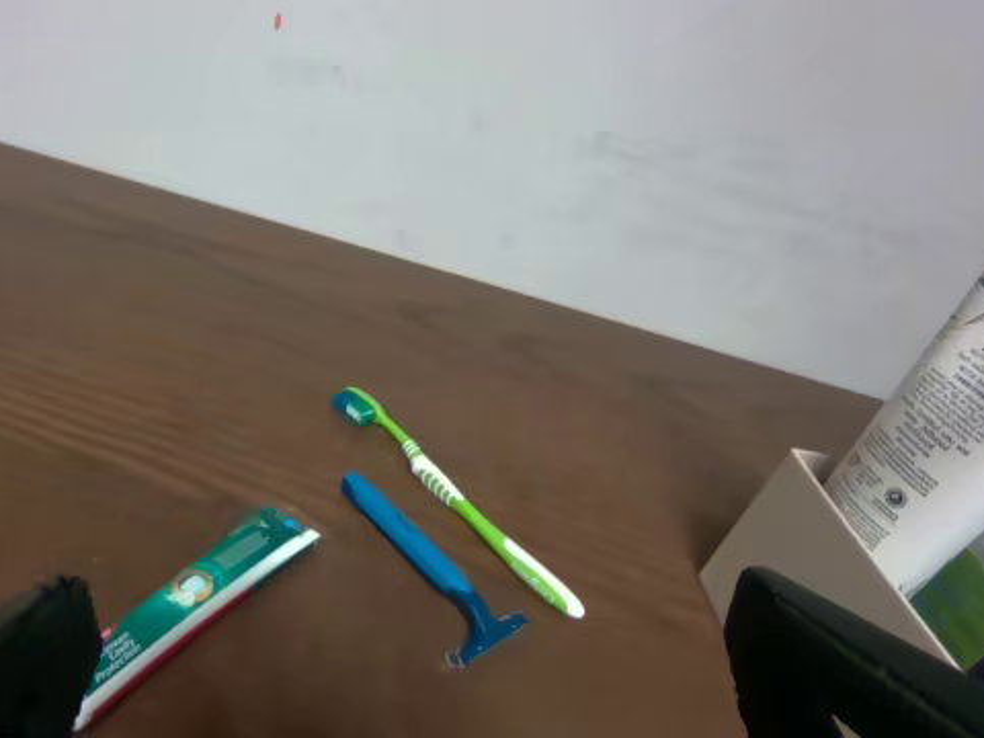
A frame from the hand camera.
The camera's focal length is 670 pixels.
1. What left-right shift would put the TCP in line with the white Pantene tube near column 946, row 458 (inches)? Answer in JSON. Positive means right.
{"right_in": 8.2}
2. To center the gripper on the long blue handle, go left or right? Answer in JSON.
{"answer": "right"}
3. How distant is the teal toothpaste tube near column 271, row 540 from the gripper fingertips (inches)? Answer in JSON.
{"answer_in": 8.3}
